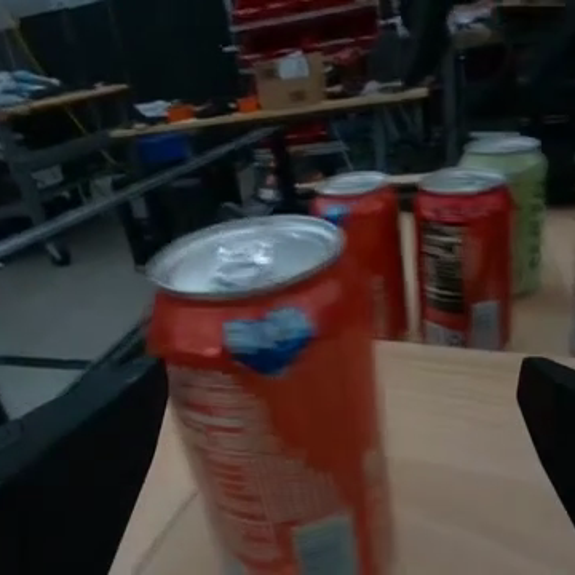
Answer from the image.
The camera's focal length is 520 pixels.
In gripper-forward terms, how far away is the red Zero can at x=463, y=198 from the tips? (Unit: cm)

That'd be 21.9 cm.

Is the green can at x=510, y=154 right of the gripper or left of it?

Looks like right.

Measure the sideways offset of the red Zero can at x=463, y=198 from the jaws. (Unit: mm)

My estimate is 87 mm right.

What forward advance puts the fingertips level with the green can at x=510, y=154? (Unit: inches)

Something like 11.9 in.

